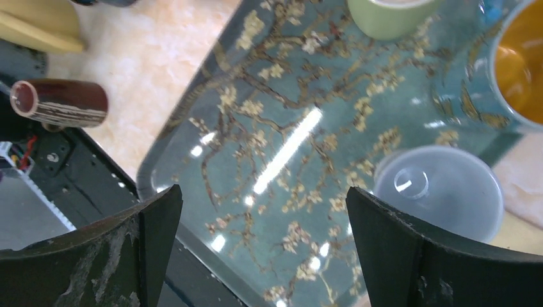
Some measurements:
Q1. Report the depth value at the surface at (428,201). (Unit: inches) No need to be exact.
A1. 10

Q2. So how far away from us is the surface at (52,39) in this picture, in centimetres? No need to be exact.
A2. 35

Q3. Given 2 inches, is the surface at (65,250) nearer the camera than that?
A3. No.

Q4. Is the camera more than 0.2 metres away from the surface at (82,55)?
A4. Yes.

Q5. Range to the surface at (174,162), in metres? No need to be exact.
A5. 0.37

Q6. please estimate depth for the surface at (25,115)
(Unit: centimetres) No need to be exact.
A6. 32

